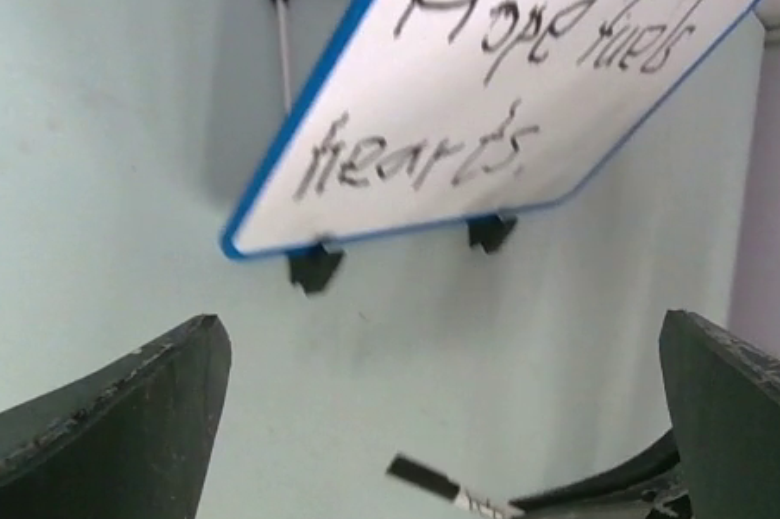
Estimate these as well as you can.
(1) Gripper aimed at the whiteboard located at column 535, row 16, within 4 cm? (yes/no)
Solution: no
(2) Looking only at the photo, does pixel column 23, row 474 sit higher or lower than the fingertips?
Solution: lower
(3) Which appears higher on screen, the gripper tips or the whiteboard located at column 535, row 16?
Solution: the whiteboard located at column 535, row 16
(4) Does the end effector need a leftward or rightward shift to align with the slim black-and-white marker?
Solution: left
